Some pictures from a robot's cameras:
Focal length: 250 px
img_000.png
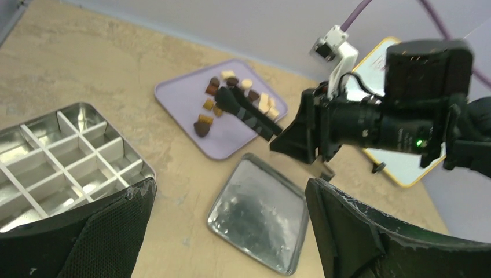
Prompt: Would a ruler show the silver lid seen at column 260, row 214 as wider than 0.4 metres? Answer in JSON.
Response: {"estimate": false}

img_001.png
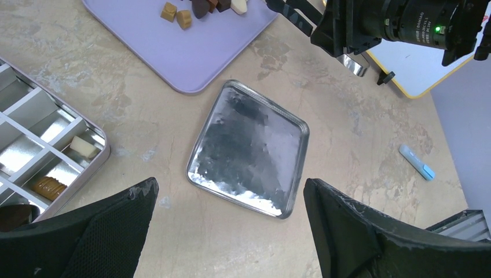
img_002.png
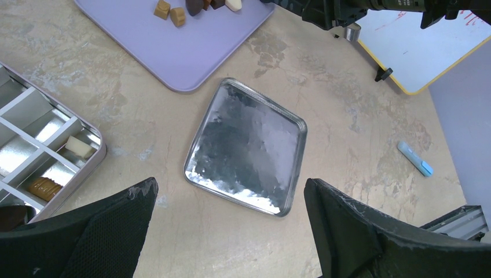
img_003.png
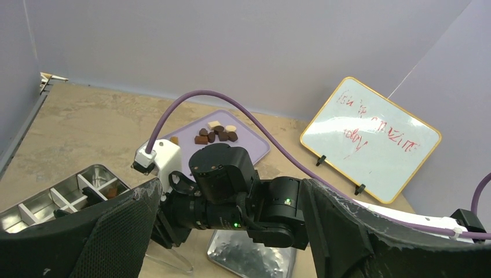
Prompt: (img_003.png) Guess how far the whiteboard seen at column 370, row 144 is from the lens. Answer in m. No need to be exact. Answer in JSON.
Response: {"estimate_m": 0.79}

